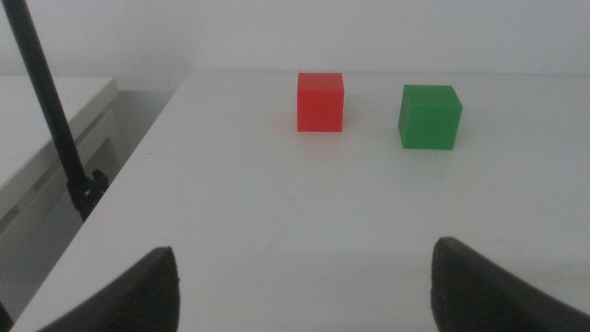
the thin black pole at pixel (51, 120) L/R of the fingertips: Left
the green cube at pixel (430, 116) lateral offset from jaws: 5 inches to the right
the red cube at pixel (321, 101) lateral position vs fingertips: 1 inch to the right
gripper advance needed to reach the green cube at pixel (430, 116): 12 inches
